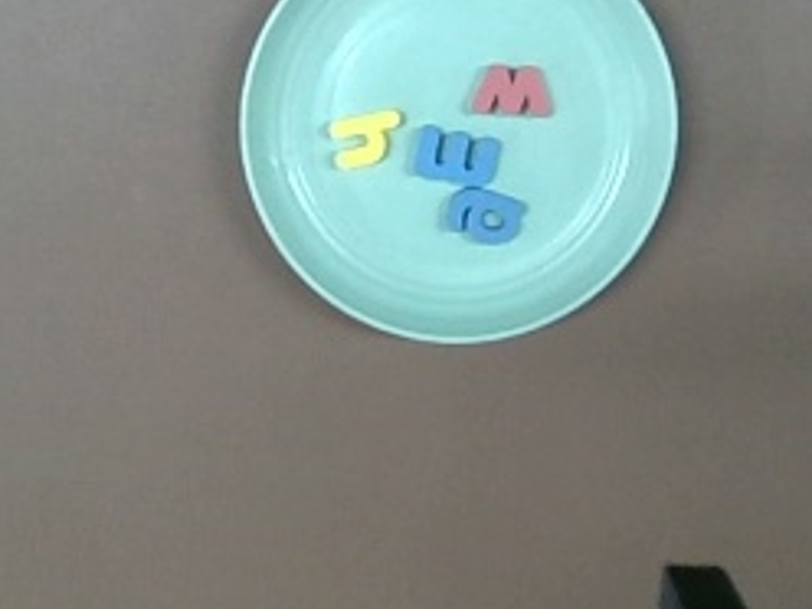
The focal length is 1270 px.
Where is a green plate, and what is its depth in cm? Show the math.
Position in the image: (404, 18)
Endpoints: (240, 126), (676, 126)
Size in the image = 676 - 240 = 436 px
Actual size ≈ 20.0 cm
Distance = focal length * actual size / size in the image = 1270 * 20.0 / 436 = 58.3 cm
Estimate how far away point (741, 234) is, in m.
0.606
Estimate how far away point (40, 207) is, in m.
0.621
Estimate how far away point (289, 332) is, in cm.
62.1
